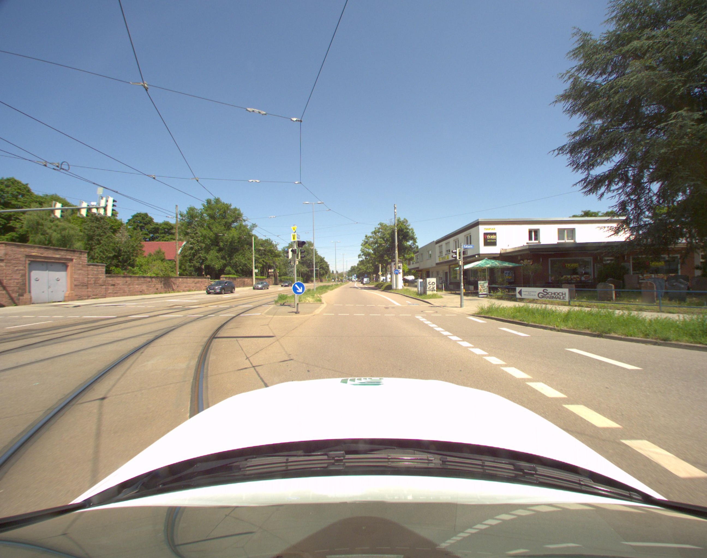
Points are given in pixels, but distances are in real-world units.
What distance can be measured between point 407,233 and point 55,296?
35.4 meters

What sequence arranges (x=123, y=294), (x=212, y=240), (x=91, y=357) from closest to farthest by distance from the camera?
(x=91, y=357), (x=123, y=294), (x=212, y=240)

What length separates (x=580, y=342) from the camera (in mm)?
6677

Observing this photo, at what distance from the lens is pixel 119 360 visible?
17.7 ft

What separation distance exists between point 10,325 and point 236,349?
37.7 ft

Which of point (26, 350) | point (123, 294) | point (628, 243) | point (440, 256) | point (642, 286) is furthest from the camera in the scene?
point (440, 256)

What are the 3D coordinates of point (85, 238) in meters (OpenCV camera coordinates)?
(-44.12, -6.26, 42.81)

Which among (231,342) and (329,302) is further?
(329,302)

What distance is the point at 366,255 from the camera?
5061 centimetres

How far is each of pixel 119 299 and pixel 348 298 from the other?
66.3 feet

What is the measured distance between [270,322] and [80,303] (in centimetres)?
1961

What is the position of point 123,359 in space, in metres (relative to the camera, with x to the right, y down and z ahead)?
(-4.87, 1.69, 5.48)

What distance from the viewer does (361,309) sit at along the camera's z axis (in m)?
14.1

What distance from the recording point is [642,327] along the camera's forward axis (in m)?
7.20

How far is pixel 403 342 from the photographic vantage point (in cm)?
659

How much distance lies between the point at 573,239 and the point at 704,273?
11.3 m

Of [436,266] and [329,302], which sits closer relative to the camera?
[329,302]

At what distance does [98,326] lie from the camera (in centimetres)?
993

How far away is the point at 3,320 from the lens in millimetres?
11461

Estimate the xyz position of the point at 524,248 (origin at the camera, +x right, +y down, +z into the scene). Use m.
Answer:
(13.65, -2.36, 21.81)

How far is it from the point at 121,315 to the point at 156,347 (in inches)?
375

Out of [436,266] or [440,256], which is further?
[436,266]

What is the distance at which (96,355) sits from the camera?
5.80m
